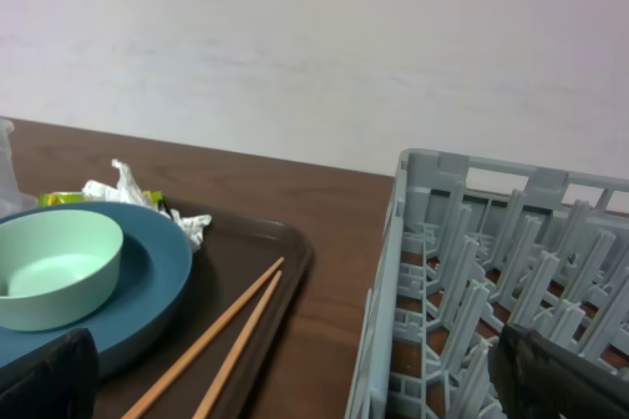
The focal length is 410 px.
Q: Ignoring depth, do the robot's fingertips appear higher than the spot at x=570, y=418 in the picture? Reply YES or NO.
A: YES
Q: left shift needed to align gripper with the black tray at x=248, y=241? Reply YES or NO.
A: YES
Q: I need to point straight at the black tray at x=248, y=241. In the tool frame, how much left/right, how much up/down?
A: Left: 4.4 centimetres and down: 13.5 centimetres
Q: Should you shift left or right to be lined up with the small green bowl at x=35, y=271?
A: Left
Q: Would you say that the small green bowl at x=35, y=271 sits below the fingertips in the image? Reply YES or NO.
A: NO
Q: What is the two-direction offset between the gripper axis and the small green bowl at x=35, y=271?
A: Left: 22.5 centimetres and down: 12.2 centimetres
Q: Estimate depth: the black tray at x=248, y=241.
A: 43.3 centimetres
